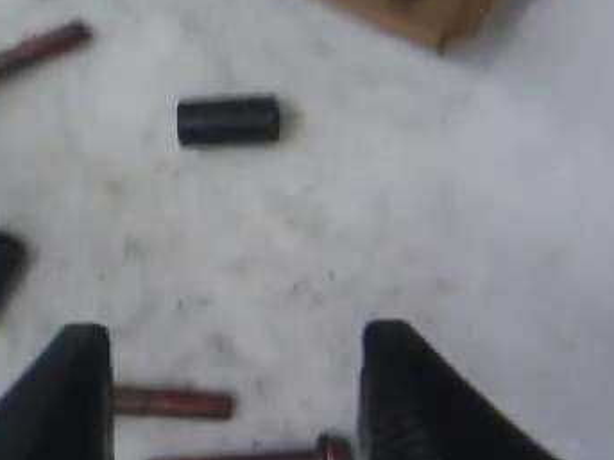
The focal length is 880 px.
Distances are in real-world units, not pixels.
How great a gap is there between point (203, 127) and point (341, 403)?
0.344 ft

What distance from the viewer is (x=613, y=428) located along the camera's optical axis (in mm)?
297

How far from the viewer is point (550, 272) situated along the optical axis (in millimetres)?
297

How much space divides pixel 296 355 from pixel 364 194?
0.060 meters

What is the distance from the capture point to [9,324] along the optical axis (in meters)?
0.320

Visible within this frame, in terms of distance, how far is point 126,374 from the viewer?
1.035 feet

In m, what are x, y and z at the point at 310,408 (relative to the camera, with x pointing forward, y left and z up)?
(0.309, -0.001, -0.061)

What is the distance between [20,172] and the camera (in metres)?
0.317

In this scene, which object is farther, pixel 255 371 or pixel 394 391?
pixel 255 371

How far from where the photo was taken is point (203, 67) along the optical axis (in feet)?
1.009

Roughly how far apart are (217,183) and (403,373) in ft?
0.699

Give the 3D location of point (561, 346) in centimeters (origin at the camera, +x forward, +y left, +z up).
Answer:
(29.8, -8.2, -3.7)

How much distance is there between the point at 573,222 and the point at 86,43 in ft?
0.592

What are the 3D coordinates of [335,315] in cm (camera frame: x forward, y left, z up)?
(30.6, -1.0, -2.9)

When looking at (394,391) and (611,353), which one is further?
(611,353)

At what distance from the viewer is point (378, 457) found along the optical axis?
4.42 inches

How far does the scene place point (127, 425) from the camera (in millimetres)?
316

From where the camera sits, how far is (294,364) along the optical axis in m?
0.309

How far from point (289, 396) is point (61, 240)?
0.323 ft

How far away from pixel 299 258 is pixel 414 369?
0.668 feet
